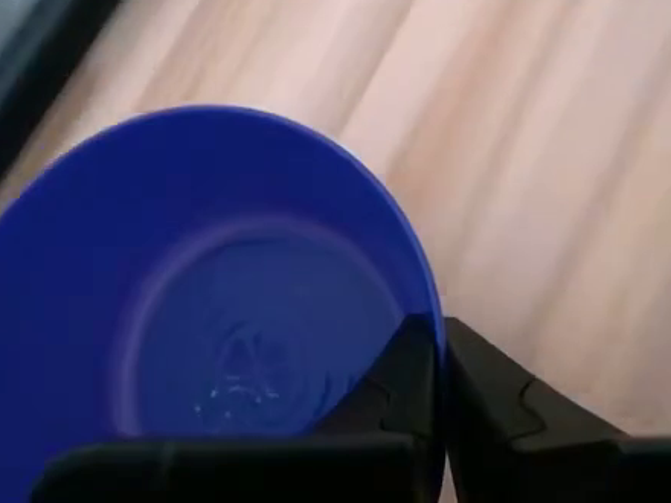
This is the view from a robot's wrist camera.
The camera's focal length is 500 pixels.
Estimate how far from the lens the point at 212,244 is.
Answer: 5.8 in
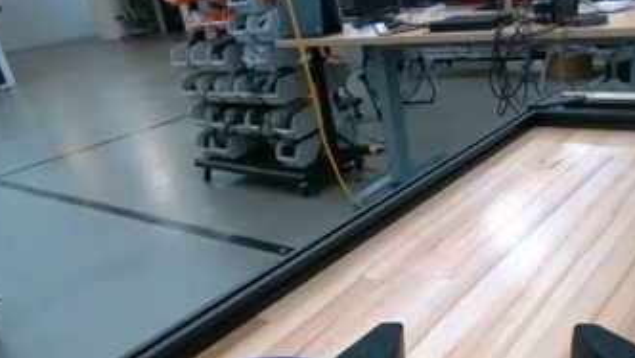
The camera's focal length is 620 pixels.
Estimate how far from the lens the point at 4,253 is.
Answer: 122.3 in
